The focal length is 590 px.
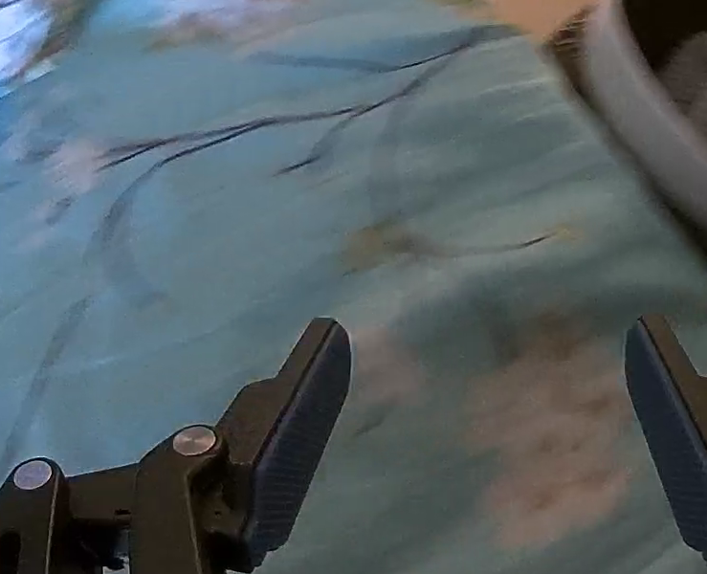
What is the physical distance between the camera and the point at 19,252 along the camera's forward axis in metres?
0.168

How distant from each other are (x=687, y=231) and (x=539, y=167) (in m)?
0.062

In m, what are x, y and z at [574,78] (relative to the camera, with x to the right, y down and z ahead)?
(0.092, -0.087, 0.226)

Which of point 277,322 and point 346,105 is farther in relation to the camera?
point 346,105

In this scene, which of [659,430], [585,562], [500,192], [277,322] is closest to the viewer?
[659,430]

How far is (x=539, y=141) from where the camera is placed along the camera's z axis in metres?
0.197

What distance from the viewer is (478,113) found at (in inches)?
7.96

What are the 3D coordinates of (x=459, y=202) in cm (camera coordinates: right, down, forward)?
(3.4, -2.7, 18.8)

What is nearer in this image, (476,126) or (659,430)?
(659,430)

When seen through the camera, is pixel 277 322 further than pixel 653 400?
Yes

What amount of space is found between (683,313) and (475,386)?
3.04 inches

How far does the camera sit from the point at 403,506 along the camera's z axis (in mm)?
148

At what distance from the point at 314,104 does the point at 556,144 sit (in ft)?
0.287

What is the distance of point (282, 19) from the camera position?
21.8 cm

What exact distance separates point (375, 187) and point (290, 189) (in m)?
0.028

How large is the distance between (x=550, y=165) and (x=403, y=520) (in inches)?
4.97

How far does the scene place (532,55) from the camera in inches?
8.62

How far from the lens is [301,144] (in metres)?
0.194

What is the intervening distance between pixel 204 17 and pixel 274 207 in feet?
0.307

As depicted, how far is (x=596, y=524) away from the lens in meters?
0.144

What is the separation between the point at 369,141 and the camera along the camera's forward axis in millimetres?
197

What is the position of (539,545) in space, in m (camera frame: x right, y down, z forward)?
(0.045, 0.071, 0.142)

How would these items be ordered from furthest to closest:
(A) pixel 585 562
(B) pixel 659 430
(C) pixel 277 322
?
1. (C) pixel 277 322
2. (A) pixel 585 562
3. (B) pixel 659 430
